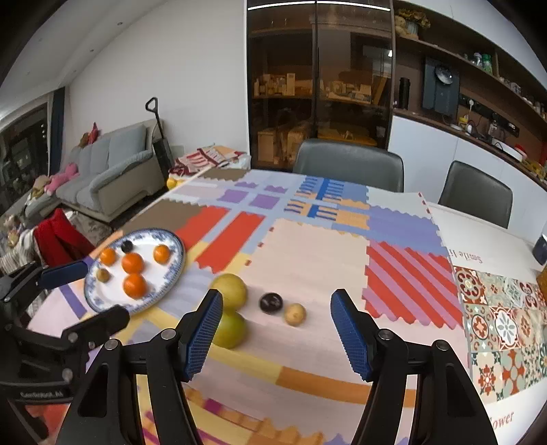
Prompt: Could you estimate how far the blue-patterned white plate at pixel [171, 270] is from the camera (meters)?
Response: I'd say 0.305 m.

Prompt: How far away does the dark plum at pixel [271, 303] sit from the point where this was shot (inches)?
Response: I'd estimate 9.8 in.

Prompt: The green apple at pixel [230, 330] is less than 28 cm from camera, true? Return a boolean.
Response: true

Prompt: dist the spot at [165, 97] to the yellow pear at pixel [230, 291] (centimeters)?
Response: About 214.3 cm apart.

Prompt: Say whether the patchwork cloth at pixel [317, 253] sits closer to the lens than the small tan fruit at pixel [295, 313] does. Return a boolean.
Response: false

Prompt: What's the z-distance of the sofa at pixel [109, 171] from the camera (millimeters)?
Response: It's roughly 1310 mm from the lens.

